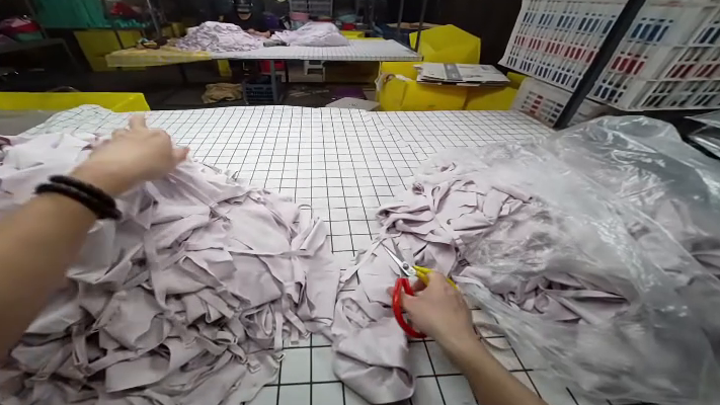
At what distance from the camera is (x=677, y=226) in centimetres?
51.3

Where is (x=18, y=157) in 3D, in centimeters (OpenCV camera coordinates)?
(-46.1, -8.0, 38.4)

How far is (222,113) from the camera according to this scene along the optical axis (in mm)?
1126

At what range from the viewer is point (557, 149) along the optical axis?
72.4 centimetres

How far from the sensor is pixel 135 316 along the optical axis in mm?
368

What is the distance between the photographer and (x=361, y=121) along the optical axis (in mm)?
1124

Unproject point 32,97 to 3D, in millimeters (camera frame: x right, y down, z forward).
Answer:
(-1404, -590, 1166)

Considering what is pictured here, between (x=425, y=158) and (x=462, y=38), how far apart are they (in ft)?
6.122

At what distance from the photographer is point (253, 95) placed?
110.34 inches

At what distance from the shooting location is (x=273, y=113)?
115.7 cm

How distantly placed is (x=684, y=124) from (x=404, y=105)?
117.5 cm

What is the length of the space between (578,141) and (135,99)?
169.8 centimetres

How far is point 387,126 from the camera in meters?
1.108

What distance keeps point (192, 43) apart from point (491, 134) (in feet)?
8.362

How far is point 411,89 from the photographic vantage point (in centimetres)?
176.9

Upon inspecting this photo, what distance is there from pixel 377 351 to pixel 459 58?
2.368 meters

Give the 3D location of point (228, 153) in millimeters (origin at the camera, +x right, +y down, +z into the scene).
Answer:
(-390, -193, 890)
